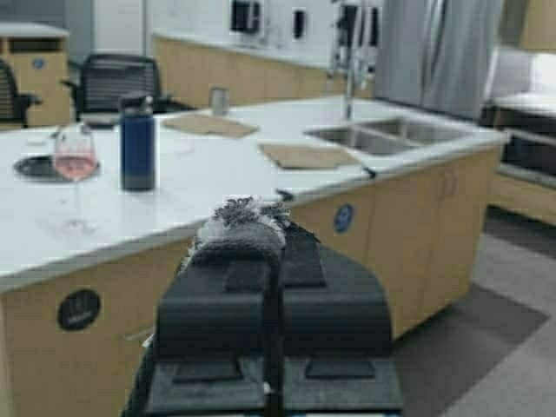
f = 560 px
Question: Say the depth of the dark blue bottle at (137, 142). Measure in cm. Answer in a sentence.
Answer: Measured from the camera, the dark blue bottle at (137, 142) is 133.9 cm away.

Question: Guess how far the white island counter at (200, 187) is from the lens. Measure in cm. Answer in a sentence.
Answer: From the viewpoint of this photo, the white island counter at (200, 187) is 145.9 cm away.

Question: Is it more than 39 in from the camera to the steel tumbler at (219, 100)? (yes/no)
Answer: Yes

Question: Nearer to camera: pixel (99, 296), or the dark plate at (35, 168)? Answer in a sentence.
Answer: Between pixel (99, 296) and the dark plate at (35, 168), the one more in the foreground is pixel (99, 296).

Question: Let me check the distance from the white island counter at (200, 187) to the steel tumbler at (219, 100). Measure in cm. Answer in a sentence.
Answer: The 3D distance between the white island counter at (200, 187) and the steel tumbler at (219, 100) comes to 83.0 cm.

